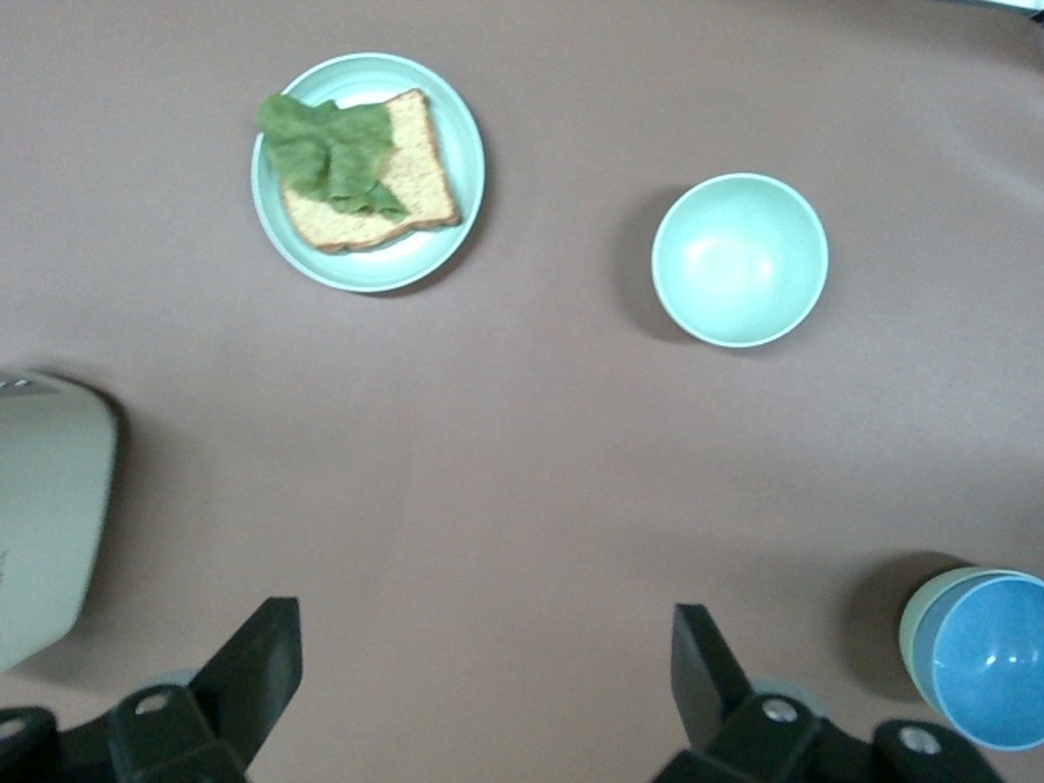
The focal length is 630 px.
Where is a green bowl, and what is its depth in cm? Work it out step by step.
Position in the image: (741, 253)
Edges: (653, 260), (827, 260)
Span in pixels = 827 - 653 = 174 px
Physical span ~ 13.6 cm
Depth = focal length * physical span / span in pixels = 630 * 13.6 / 174 = 49.2 cm
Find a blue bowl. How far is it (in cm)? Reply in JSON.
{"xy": [981, 635], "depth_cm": 53.4}
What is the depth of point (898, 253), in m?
0.542
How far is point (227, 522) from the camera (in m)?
0.582
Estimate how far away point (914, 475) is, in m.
0.551
